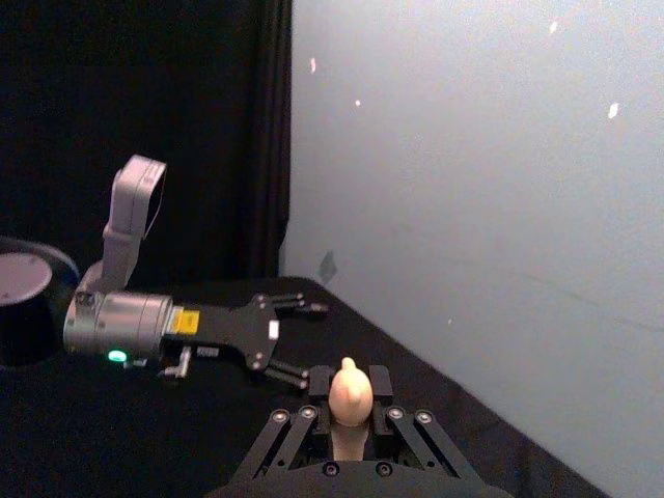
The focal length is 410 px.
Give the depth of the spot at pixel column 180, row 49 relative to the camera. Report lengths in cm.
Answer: 84.0 cm.
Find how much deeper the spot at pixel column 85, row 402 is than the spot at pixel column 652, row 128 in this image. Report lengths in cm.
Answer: 8.9 cm.
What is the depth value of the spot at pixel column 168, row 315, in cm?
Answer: 35.2 cm.
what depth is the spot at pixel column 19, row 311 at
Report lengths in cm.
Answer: 30.3 cm.
